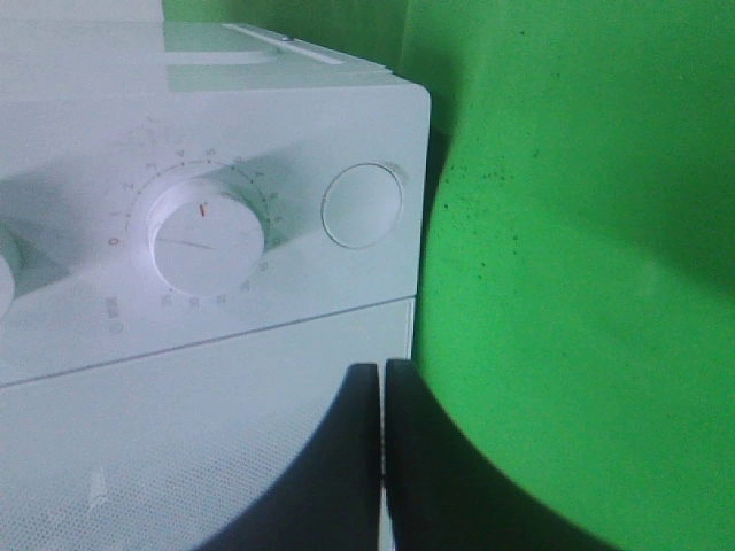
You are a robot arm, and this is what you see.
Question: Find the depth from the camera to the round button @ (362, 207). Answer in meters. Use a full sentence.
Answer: In camera coordinates, the round button @ (362, 207) has a depth of 0.222 meters.

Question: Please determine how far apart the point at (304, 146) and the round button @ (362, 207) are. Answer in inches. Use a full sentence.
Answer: The point at (304, 146) and the round button @ (362, 207) sit about 1.3 inches from each other.

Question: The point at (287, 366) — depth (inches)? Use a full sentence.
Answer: The camera is separated from the point at (287, 366) by 9.5 inches.

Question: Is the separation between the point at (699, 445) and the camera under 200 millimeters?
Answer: Yes

